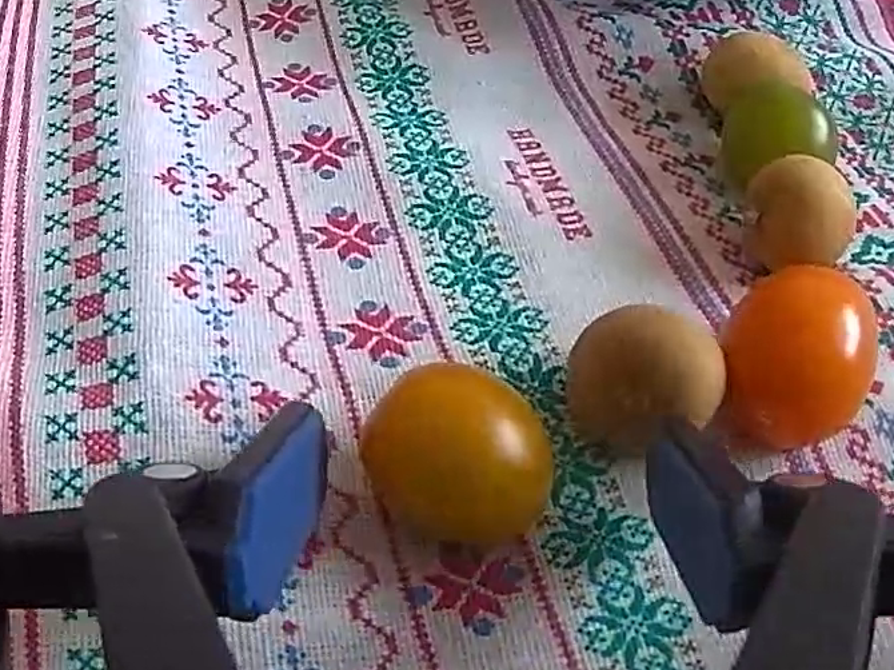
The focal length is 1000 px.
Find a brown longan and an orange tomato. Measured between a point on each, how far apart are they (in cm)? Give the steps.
Brown longan: pixel (646, 374), depth ≈ 16.5 cm
Orange tomato: pixel (799, 354), depth ≈ 16.8 cm
Offset in the image plane ≈ 2.8 cm
Depth offset = 16.8 − 16.5 = 0.3 cm
Straight-line distance = √(offset in the image plane² + depth offset²) = √(2.8² + 0.3²) = 2.8 cm
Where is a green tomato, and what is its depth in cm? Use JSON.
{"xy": [777, 134], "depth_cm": 22.2}
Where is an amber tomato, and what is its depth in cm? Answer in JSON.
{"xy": [457, 451], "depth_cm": 14.7}
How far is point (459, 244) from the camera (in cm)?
21.7
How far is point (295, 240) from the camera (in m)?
0.21
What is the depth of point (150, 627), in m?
0.07
